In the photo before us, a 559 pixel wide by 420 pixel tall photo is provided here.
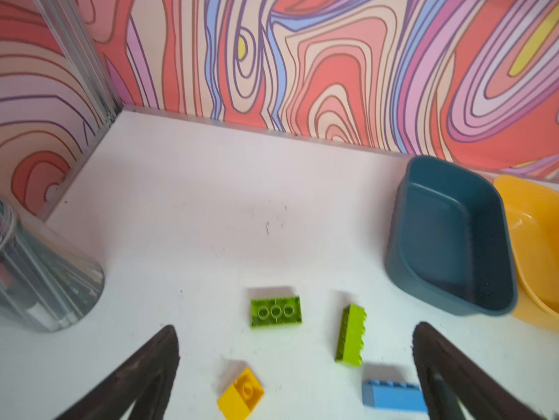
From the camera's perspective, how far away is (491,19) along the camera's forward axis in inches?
13.36

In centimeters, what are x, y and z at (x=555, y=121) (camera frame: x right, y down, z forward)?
(57.1, -16.9, 44.7)

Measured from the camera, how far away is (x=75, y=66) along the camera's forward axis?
1.383 feet

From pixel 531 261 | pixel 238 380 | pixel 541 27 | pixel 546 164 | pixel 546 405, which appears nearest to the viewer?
pixel 238 380

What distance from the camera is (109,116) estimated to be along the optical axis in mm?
506

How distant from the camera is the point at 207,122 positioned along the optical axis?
50.9 centimetres

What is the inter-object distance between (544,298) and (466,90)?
36.3 cm

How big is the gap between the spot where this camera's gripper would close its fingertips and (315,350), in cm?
24.0

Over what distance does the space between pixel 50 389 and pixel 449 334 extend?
483mm

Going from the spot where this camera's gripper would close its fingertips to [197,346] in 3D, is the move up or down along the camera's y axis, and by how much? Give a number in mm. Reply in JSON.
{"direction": "down", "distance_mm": 103}

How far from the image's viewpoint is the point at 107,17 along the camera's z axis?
0.393 metres

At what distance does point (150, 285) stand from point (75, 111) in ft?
1.143

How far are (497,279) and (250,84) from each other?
0.506m

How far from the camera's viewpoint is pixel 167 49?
0.422 metres

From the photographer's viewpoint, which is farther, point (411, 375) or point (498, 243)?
point (498, 243)

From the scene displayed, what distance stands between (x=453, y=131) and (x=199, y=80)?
0.539 m

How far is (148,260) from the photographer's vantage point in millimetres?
336

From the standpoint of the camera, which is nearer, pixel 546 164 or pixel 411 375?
pixel 411 375

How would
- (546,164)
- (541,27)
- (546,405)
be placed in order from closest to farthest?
(546,405)
(541,27)
(546,164)

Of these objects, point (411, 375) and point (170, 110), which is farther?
point (170, 110)

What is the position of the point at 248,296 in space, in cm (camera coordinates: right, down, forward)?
(-4.0, 11.0, 32.4)

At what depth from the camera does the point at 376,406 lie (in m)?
0.252

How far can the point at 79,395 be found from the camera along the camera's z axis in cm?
25.8

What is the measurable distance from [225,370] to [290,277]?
131 millimetres

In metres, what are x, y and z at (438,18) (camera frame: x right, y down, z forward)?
(0.249, -0.278, 0.346)

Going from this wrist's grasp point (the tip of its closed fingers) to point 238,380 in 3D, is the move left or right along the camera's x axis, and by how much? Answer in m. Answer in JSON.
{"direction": "left", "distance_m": 0.048}

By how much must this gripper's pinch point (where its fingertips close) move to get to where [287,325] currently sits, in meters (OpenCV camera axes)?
(0.006, 0.083, 0.195)
